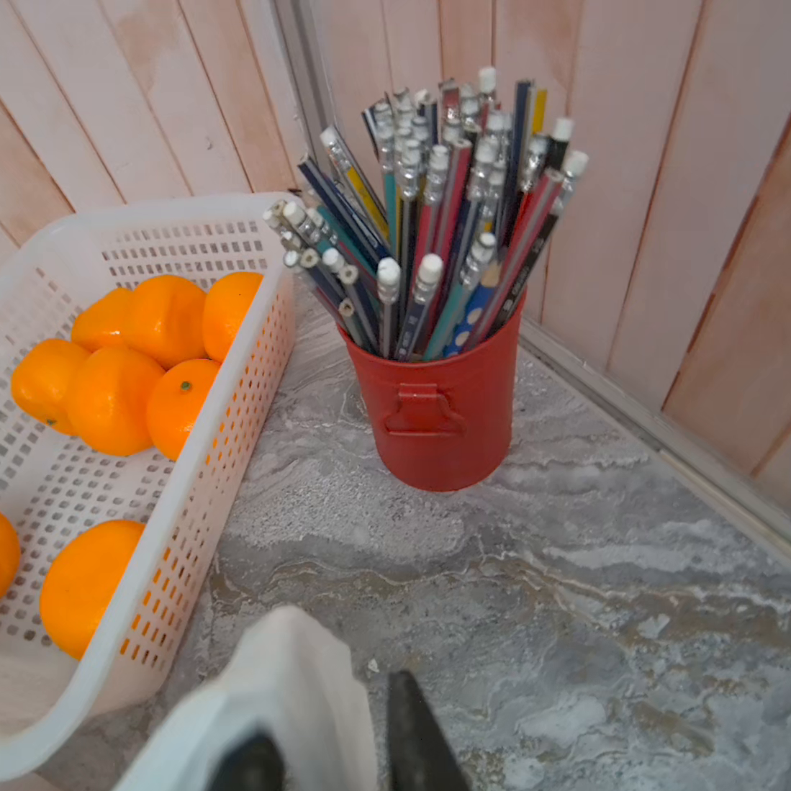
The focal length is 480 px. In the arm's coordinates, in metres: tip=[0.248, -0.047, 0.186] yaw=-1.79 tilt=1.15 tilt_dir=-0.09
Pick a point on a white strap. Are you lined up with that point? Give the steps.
White strap: pixel (290, 674)
Where the gripper would land if it went straight down: (447, 780)
Offset right in the picture ≈ -0.010 m
Offset up in the picture ≈ 0.004 m
Picture right, in the arm's axes = (cos(yaw), sin(yaw)) = (cos(-1.79), sin(-1.79)) = (-0.217, -0.976)
Picture up, in the arm's axes = (-sin(yaw), cos(yaw)) = (0.976, -0.217)
Move = offset right * picture right + offset up * picture up = -0.010 * (-0.217, -0.976) + 0.004 * (0.976, -0.217) = (0.006, 0.009) m
New position = tip + move = (0.248, -0.047) + (0.006, 0.009) = (0.254, -0.038) m
Length of the move = sqrt(0.006^2 + 0.009^2) = 0.011 m
Lined up (within 0.02 m)? 0.011 < 0.02, so yes
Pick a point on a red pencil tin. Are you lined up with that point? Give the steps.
Red pencil tin: pixel (441, 418)
Where the gripper would land if it went straight down: (447, 780)
Offset right in the picture ≈ 0.024 m
Offset up in the picture ≈ 0.137 m
Picture right, in the arm's axes = (cos(yaw), sin(yaw)) = (cos(-1.79), sin(-1.79)) = (-0.217, -0.976)
Picture up, in the arm's axes = (-sin(yaw), cos(yaw)) = (0.976, -0.217)
Move = offset right * picture right + offset up * picture up = 0.024 * (-0.217, -0.976) + 0.137 * (0.976, -0.217) = (0.129, -0.053) m
New position = tip + move = (0.248, -0.047) + (0.129, -0.053) = (0.377, -0.100) m
Length of the move = sqrt(0.129^2 + (-0.053)^2) = 0.139 m
Lined up (within 0.02 m)? 0.139 >= 0.02, so no
